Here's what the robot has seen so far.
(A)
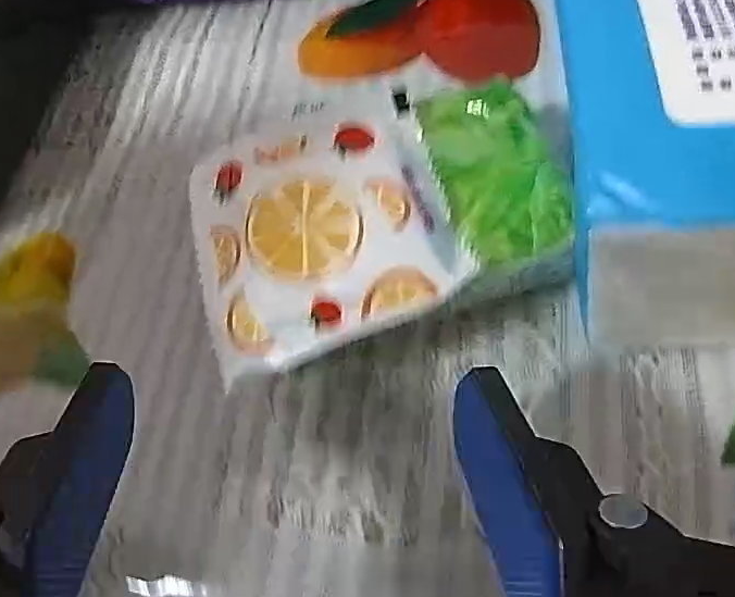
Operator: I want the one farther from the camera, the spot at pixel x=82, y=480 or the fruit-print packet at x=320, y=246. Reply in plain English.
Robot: Between the spot at pixel x=82, y=480 and the fruit-print packet at x=320, y=246, the one lying at greater depth is the fruit-print packet at x=320, y=246.
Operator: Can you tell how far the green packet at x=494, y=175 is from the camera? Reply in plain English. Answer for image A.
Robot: The image puts the green packet at x=494, y=175 at a depth of 15.3 centimetres.
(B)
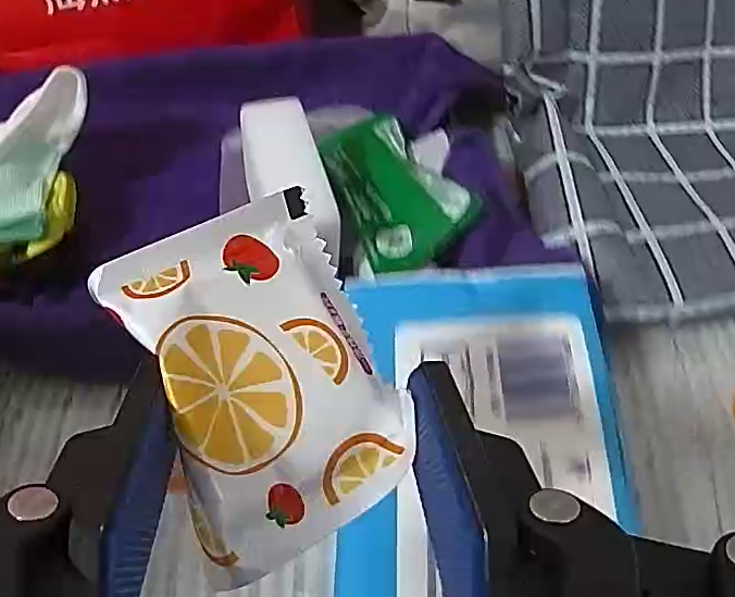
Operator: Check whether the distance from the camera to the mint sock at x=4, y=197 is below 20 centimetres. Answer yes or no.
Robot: No
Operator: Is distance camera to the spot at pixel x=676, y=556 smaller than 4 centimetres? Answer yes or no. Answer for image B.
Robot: No
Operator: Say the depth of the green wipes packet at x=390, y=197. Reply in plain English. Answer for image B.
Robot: The range from the camera to the green wipes packet at x=390, y=197 is 30.3 centimetres.
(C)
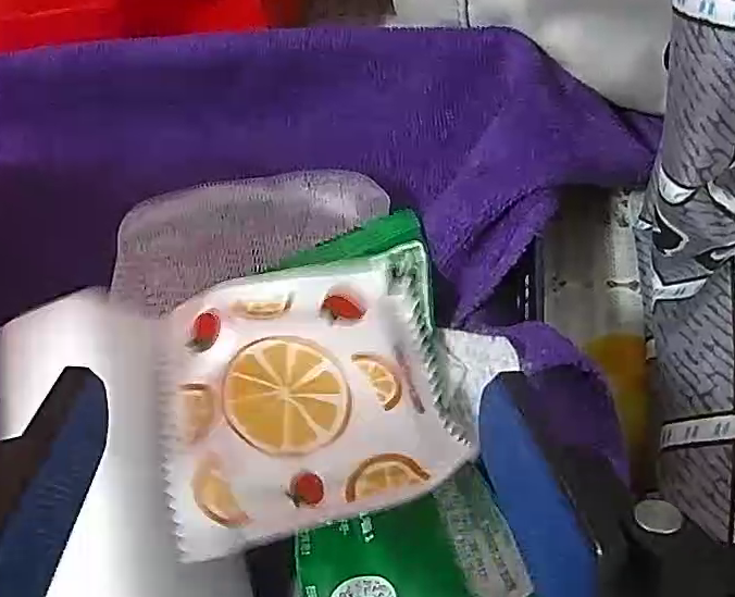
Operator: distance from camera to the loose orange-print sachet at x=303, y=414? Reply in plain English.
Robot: The depth of the loose orange-print sachet at x=303, y=414 is 13.6 centimetres.
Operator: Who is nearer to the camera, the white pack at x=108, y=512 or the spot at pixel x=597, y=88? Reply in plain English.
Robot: Of the spot at pixel x=597, y=88 and the white pack at x=108, y=512, the one nearer the lens is the white pack at x=108, y=512.
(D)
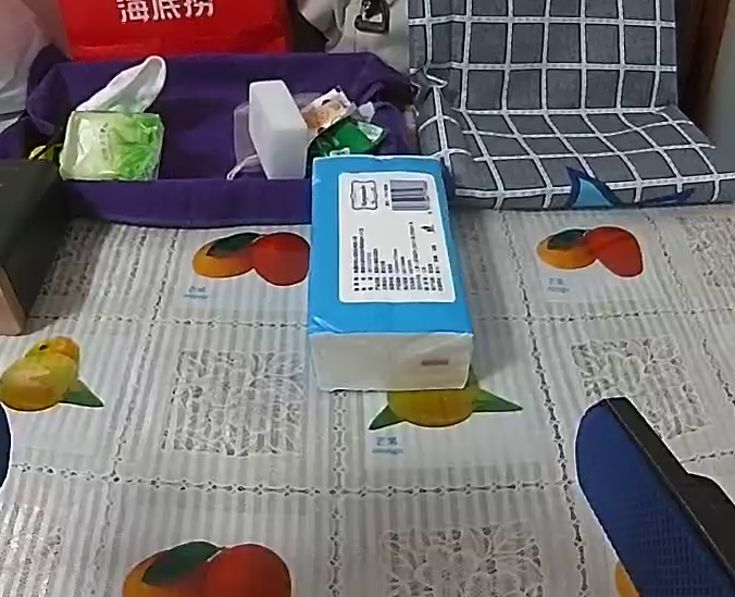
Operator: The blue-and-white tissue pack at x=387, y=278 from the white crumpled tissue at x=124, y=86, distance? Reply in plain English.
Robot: The white crumpled tissue at x=124, y=86 lies at a distance from the blue-and-white tissue pack at x=387, y=278 of about 29.8 centimetres.
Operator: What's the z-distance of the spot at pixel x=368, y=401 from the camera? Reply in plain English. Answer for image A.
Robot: From where the picture was taken, the spot at pixel x=368, y=401 is about 15.9 centimetres away.
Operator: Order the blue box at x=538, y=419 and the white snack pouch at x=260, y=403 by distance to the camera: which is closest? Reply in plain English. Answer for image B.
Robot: In the depth comparison of the blue box at x=538, y=419 and the white snack pouch at x=260, y=403, the closer one is the white snack pouch.
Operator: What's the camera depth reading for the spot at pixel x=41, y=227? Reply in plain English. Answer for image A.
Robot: The image puts the spot at pixel x=41, y=227 at a depth of 21.3 centimetres.
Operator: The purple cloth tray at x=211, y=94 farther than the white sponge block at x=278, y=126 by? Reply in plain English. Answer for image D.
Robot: The additional distance from the camera to the purple cloth tray at x=211, y=94, beyond the white sponge block at x=278, y=126, is 13.3 centimetres.
